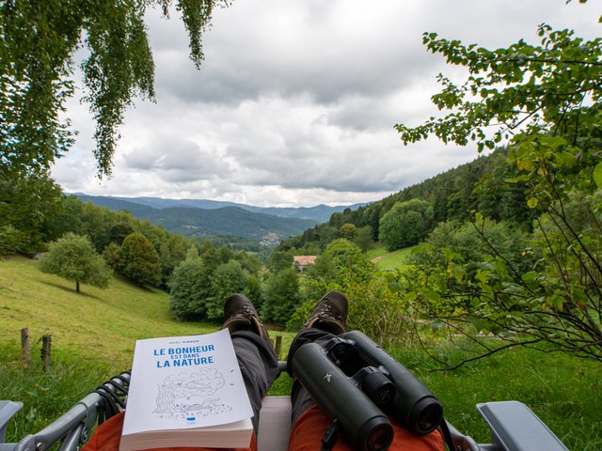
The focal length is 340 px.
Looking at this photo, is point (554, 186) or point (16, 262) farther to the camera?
point (16, 262)

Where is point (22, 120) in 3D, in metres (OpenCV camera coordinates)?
(-2.52, -0.95, 2.99)

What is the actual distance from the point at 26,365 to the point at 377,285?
5.18 m

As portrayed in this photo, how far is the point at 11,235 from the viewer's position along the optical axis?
3.26 meters

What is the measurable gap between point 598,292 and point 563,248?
0.83 ft

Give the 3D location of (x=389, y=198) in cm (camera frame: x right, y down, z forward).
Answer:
(1816, -548, 7133)

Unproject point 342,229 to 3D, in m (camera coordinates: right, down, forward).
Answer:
(7.65, 0.80, 63.76)

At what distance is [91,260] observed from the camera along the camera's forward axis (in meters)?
29.5

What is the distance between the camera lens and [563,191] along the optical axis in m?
1.83

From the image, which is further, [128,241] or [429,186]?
[429,186]

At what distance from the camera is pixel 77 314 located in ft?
64.2

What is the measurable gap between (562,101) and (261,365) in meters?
2.00

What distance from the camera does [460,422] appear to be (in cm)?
233

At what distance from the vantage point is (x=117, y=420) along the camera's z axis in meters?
0.90

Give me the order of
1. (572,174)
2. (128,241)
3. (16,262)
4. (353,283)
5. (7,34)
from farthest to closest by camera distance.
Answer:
(128,241) > (16,262) > (353,283) > (7,34) > (572,174)

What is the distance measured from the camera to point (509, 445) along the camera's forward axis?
0.79 metres

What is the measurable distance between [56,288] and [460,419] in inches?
1220

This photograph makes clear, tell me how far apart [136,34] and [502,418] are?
19.1ft

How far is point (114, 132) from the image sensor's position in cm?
510

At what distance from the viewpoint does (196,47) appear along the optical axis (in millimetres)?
5265

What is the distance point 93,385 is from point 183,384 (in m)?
2.18

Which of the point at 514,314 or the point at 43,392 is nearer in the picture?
the point at 514,314

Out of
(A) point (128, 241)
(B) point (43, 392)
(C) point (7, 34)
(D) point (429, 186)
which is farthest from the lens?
(D) point (429, 186)
